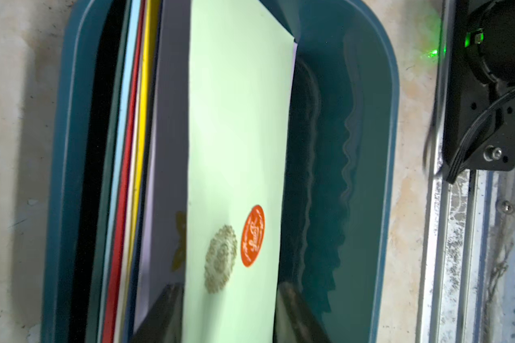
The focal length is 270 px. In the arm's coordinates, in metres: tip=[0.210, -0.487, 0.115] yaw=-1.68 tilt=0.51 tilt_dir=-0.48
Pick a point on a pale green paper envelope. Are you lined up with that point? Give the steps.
Pale green paper envelope: at (237, 109)
Spot straight below the gripper: (206, 220)
Offset right in the image ≈ 0.002 m
Offset up in the image ≈ 0.063 m
Image right, in the arm's axes = (cos(yaw), sin(yaw)) = (cos(-1.68), sin(-1.68)) = (-0.109, -0.994)
Image up, in the arm's axes = (-sin(yaw), cos(yaw)) = (0.994, -0.109)
Move = offset right × image right + offset up × image up = 0.002 × (-0.109, -0.994) + 0.063 × (0.994, -0.109) = (0.062, -0.009) m
New position = tip + move = (0.210, -0.487) + (0.062, -0.009) = (0.272, -0.496) m
Length of the move = √(0.062² + (-0.009)²) = 0.063 m
Lined up (within 0.02 m)? 0.063 ≥ 0.02, so no
